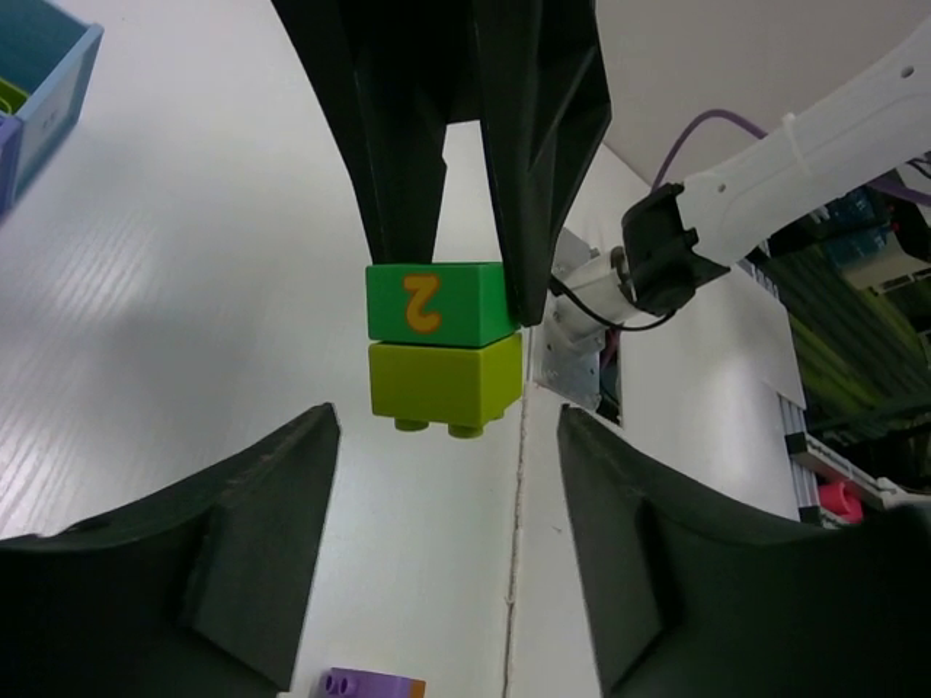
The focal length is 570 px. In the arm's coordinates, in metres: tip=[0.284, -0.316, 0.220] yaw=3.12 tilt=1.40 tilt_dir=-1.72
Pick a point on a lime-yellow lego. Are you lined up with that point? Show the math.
Lime-yellow lego: pixel (444, 386)
Spot straight below the gripper: (445, 420)
Error right in the picture ≈ -0.005 m
Error up in the picture ≈ 0.006 m
Picture right, in the arm's axes = (cos(yaw), sin(yaw)) = (cos(3.12), sin(3.12)) = (-1.000, 0.022)
Picture up, in the arm's axes = (-sin(yaw), cos(yaw)) = (-0.022, -1.000)
Move = error right * picture right + error up * picture up = -0.005 * (-1.000, 0.022) + 0.006 * (-0.022, -1.000) = (0.005, -0.006) m
Target = tip + move = (0.284, -0.316) + (0.005, -0.006) = (0.289, -0.322) m
Length of the move = sqrt(0.005^2 + (-0.006)^2) = 0.008 m
Lined up (within 0.02 m)? 0.008 < 0.02, so yes
